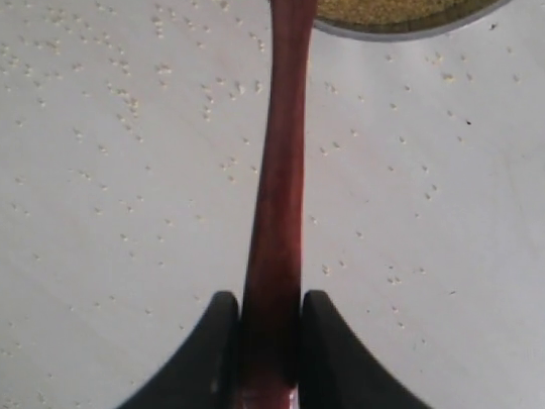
How far is the wooden spoon from the tool's pointing line, up or down, in the wrist camera image? up by 9 millimetres
